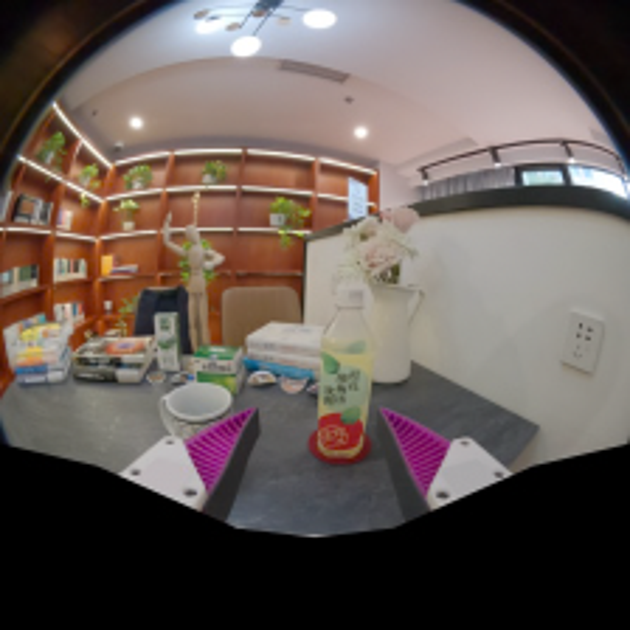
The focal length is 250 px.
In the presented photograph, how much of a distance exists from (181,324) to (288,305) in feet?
1.72

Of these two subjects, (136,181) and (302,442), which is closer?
(302,442)

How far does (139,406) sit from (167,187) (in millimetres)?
2435

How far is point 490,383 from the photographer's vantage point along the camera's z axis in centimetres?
38.5

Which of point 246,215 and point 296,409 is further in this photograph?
point 246,215

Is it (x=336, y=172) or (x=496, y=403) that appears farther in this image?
(x=336, y=172)

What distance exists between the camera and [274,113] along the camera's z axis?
5.542 feet

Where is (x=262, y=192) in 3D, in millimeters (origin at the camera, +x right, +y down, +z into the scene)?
(-562, -1268, 2316)

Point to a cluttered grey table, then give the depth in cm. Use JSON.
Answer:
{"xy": [282, 465], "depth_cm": 26.0}

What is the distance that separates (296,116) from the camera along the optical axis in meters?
1.75

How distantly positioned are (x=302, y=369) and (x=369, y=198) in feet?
9.00

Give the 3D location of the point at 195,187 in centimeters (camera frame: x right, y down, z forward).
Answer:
(-120.7, -126.2, 199.1)

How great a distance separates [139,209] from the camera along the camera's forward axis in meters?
1.92

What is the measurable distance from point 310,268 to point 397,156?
7.014ft

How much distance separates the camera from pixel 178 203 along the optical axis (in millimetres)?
2075

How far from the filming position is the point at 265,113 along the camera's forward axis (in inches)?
66.06

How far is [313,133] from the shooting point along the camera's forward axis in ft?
6.74

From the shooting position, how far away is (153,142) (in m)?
1.69
